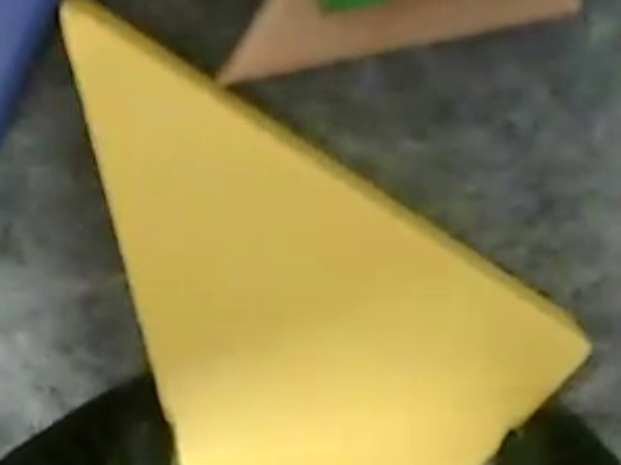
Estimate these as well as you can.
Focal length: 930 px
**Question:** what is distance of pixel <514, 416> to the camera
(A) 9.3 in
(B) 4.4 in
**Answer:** (B)

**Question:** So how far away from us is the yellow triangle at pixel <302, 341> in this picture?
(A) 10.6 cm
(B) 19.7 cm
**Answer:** (A)

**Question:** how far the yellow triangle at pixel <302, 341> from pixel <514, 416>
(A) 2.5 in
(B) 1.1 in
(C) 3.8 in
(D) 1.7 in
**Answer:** (B)

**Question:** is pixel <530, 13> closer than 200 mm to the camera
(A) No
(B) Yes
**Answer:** (B)

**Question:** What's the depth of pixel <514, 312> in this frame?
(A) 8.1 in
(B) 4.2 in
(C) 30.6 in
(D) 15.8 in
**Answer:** (B)

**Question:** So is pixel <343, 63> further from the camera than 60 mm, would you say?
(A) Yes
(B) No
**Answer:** (A)

